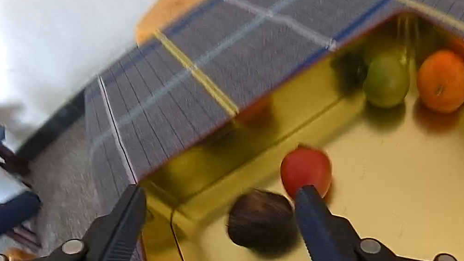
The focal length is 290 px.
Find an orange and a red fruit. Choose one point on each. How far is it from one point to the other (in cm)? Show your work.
Orange: pixel (444, 87), depth ~ 13.9 cm
Red fruit: pixel (306, 170), depth ~ 15.3 cm
Gap across the image ~ 10.6 cm
Depth gap = 15.3 - 13.9 = 1.4 cm
Straight-line distance = sqrt(gap across the image**2 + depth gap**2) = sqrt(10.6**2 + 1.4**2) = 10.7 cm
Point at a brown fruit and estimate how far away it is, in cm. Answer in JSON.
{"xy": [261, 224], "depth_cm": 14.7}
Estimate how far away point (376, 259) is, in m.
0.066
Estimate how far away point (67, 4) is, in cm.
127.5
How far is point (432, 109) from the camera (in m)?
0.154
